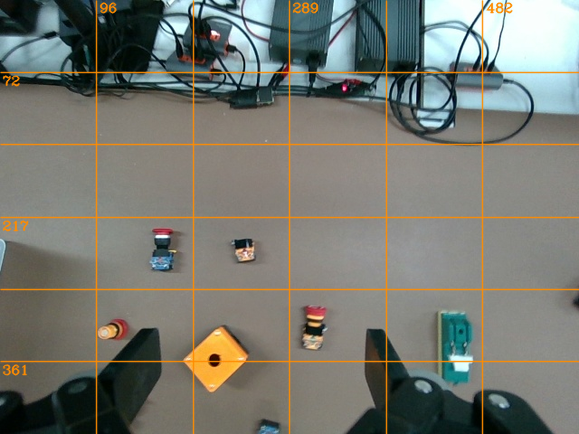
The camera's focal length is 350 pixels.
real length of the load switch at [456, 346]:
5.0 inches.
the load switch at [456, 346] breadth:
2.1 inches.
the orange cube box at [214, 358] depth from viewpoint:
23.4 inches.
